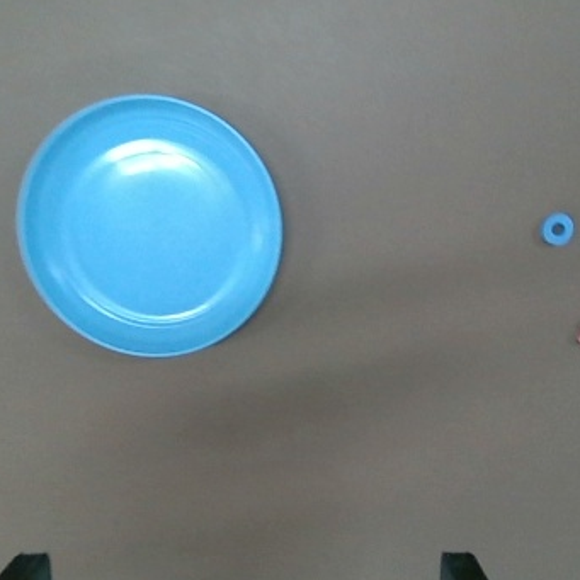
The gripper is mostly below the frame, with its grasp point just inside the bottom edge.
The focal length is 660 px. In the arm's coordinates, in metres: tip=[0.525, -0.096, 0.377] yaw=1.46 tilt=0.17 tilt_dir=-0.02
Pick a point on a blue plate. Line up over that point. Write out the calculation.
Blue plate: pixel (150, 225)
Where the gripper would land: (267, 281)
Gap right in the image ≈ -0.091 m
Gap up in the image ≈ 0.042 m
Image right, in the arm's axes = (cos(yaw), sin(yaw)) = (cos(1.46), sin(1.46)) = (0.111, 0.994)
Image up, in the arm's axes = (-sin(yaw), cos(yaw)) = (-0.994, 0.111)
Move = gap right × image right + gap up × image up = -0.091 × (0.111, 0.994) + 0.042 × (-0.994, 0.111) = (-0.052, -0.086) m
Goal = tip + move = (0.525, -0.096) + (-0.052, -0.086) = (0.473, -0.182) m
Length of the move = √((-0.052)² + (-0.086)²) = 0.100 m
Lined up before moving (within 0.02 m)? 0.100 ≥ 0.02, so no
